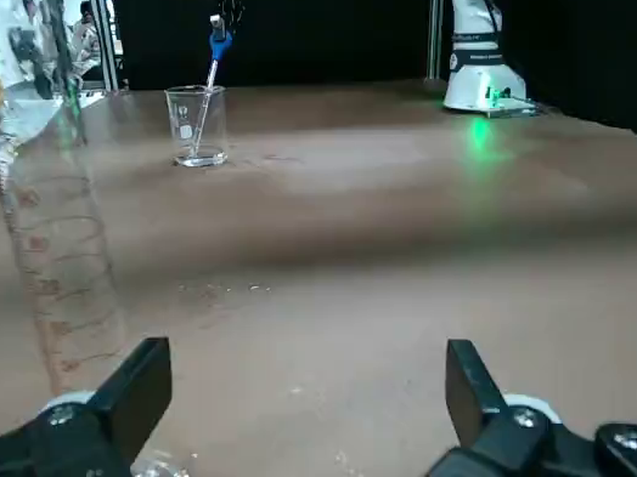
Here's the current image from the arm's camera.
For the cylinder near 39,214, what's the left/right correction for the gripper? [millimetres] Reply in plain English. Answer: The arm's lateral step to align the jaws with the cylinder near 39,214 is 87 millimetres to the left.
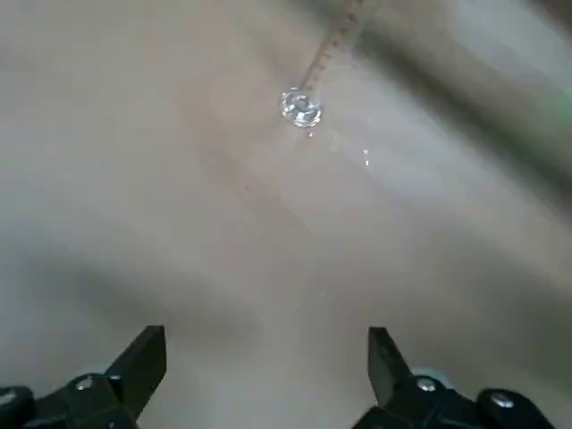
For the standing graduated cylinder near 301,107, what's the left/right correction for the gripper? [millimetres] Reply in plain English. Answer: The arm's lateral step to align the jaws with the standing graduated cylinder near 301,107 is 21 millimetres to the right.
